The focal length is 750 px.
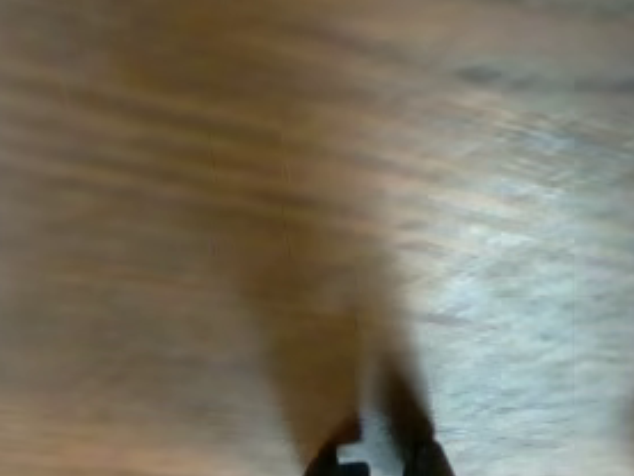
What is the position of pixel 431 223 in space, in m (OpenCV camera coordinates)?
(0.011, -0.001, 0.071)

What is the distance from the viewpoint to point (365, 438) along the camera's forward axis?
9.2 cm

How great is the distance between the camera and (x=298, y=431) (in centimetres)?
9.0

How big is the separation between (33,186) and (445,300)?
0.136 feet

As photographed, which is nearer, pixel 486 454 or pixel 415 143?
pixel 415 143

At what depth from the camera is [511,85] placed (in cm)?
6.2

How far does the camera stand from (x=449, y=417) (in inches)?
3.56

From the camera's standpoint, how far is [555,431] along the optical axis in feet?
0.308

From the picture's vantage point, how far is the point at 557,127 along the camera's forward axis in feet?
0.213

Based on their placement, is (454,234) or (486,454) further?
(486,454)

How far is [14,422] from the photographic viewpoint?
0.280 feet

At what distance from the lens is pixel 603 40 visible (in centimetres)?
6.0

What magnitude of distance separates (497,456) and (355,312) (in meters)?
0.034

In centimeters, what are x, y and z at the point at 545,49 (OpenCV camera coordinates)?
(1.9, -1.6, 6.0)

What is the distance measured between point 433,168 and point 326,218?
0.036 feet

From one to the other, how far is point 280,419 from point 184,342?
17mm

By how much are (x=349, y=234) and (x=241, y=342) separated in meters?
0.018

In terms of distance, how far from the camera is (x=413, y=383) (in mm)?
86

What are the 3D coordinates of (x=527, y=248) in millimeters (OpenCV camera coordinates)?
(21, 1, 74)

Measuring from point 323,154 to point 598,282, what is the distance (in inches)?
1.34
